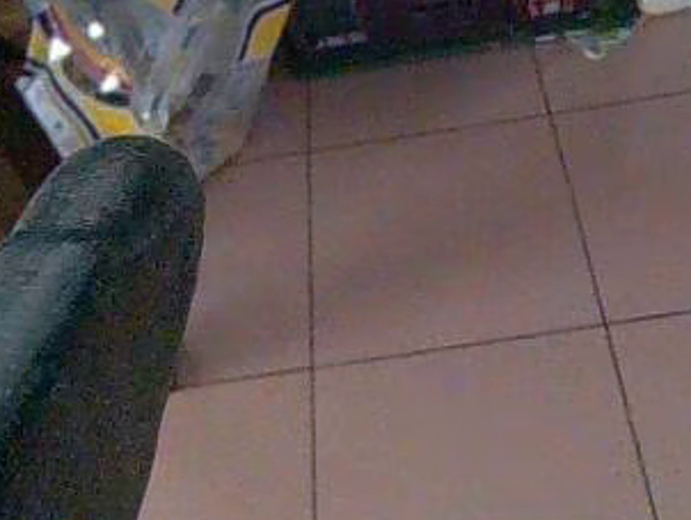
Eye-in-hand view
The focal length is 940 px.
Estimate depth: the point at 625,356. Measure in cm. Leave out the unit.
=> 83.8
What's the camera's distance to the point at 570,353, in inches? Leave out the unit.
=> 33.4
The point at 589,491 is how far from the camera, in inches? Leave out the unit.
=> 30.8
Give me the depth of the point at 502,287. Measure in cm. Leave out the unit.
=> 89.7
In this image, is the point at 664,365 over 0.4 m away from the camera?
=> yes
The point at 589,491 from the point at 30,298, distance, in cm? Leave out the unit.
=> 76.8
